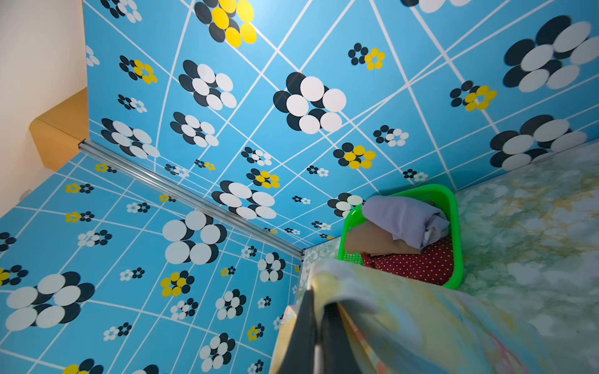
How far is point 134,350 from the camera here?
24.76 inches

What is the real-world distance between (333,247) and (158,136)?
0.724m

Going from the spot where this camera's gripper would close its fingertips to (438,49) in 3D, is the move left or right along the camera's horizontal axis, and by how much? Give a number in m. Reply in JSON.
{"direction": "right", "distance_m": 0.232}

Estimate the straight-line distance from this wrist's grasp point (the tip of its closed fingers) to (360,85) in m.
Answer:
0.449

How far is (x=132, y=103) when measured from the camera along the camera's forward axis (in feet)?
1.882

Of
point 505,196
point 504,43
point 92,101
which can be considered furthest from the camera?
point 92,101

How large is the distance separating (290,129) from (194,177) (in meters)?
0.450

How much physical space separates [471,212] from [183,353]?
976 mm

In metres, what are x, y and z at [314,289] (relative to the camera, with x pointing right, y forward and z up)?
(0.002, 0.088, -0.042)

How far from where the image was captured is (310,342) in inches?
2.52

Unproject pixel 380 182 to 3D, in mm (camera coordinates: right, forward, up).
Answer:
(218, 657, 2)

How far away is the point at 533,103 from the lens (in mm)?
427

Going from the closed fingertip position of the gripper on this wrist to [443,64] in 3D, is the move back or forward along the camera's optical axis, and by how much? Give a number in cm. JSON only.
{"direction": "forward", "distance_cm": 30.5}

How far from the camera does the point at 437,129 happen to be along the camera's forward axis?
1.651ft

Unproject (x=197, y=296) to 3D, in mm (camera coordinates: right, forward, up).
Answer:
(-429, 783, -397)

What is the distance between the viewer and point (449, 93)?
0.439 meters

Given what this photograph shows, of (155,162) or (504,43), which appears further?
(155,162)

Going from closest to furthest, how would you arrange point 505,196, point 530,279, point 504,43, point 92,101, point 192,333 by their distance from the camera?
point 504,43, point 530,279, point 505,196, point 92,101, point 192,333

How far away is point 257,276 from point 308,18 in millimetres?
927

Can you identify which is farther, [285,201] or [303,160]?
[285,201]

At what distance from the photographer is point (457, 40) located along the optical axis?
1.211ft

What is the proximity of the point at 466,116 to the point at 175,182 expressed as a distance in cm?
95.4

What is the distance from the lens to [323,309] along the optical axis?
78mm

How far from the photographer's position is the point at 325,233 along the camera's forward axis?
0.927 metres

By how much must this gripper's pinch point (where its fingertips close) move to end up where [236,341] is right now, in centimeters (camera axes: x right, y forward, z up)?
(-29.2, 71.5, -52.4)

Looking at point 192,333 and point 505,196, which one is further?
point 192,333

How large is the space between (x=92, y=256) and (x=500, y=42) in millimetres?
1134
